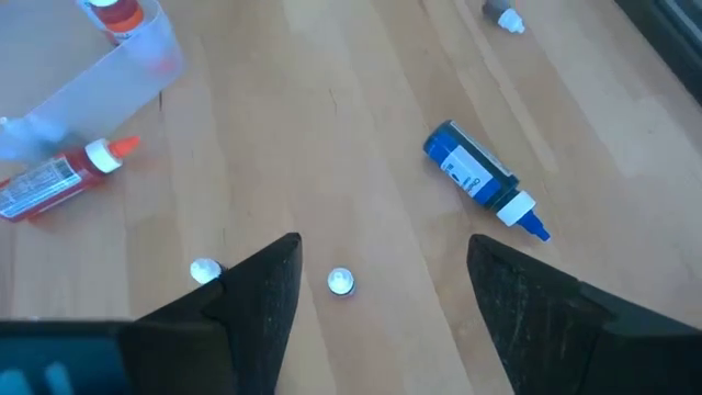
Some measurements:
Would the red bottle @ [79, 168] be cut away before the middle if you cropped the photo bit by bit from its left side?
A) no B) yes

B) yes

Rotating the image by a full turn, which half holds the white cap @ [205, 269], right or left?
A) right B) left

B) left

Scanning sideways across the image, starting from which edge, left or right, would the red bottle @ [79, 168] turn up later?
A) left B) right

B) right

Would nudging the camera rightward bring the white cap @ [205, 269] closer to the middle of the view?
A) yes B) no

B) no

